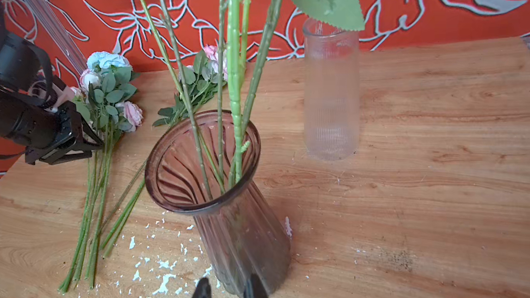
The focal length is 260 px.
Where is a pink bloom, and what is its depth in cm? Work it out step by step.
Position in the image: (131, 110)
Opposite edges: (125, 101), (137, 126)
Size in pixels = √((137 − 125)² + (126 − 101)²) = 28 px
Actual size ≈ 6.2 cm
Depth = focal length × actual size / size in pixels = 260 × 6.2 / 28 = 57.6 cm
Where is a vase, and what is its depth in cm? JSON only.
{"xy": [246, 242], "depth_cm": 25.3}
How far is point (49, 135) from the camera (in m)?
0.394
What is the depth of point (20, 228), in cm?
52.2
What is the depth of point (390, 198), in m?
0.358
